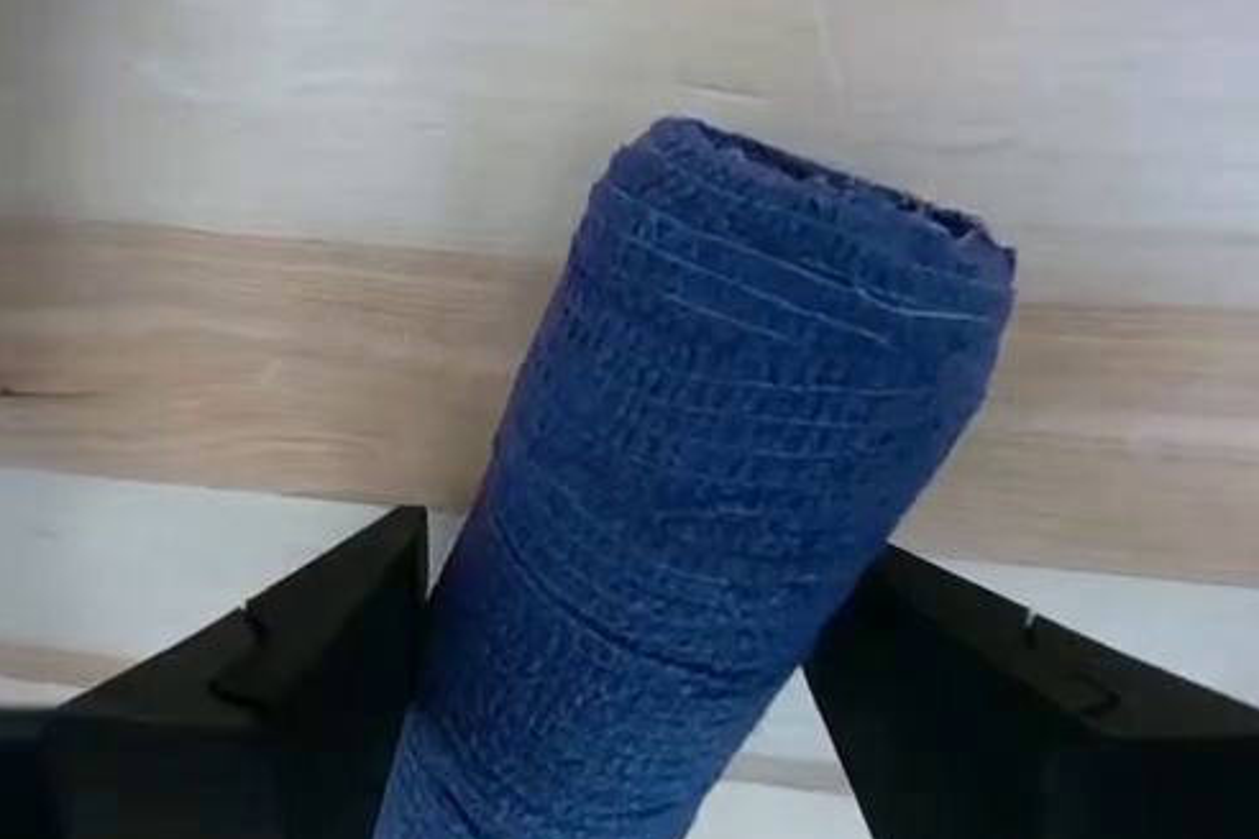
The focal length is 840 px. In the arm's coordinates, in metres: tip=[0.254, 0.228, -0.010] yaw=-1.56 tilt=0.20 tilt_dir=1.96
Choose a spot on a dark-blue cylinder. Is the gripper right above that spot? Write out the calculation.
Dark-blue cylinder: pixel (704, 469)
Spot straight below the gripper: (607, 540)
Offset right in the picture ≈ 0.010 m
Offset up in the picture ≈ 0.026 m
Picture right, in the arm's axes = (cos(yaw), sin(yaw)) = (cos(-1.56), sin(-1.56)) = (0.011, -1.000)
Picture up, in the arm's axes = (-sin(yaw), cos(yaw)) = (1.000, 0.011)
Move = offset right × picture right + offset up × picture up = 0.010 × (0.011, -1.000) + 0.026 × (1.000, 0.011) = (0.026, -0.010) m
New position = tip + move = (0.254, 0.228) + (0.026, -0.010) = (0.280, 0.218) m
Length of the move = √(0.026² + (-0.010)²) = 0.028 m
Lined up (within 0.02 m)? 0.028 ≥ 0.02, so no
